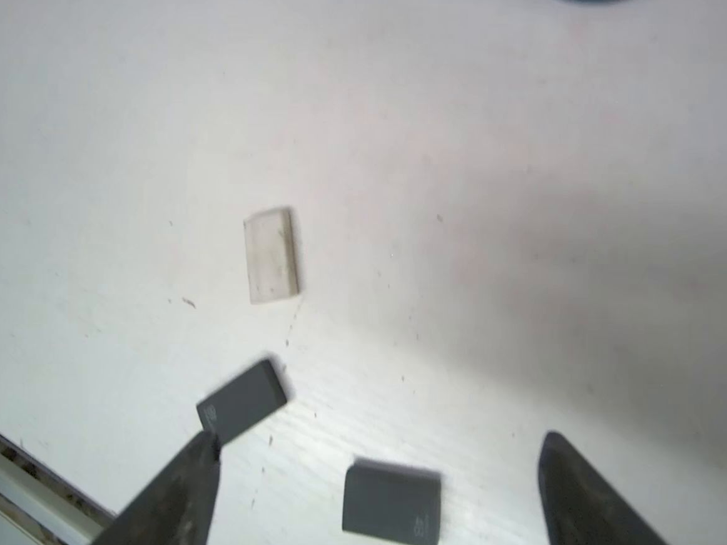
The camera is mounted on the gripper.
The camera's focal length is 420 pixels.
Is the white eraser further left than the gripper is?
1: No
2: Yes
2

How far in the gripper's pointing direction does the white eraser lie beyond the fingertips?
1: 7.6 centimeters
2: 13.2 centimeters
2

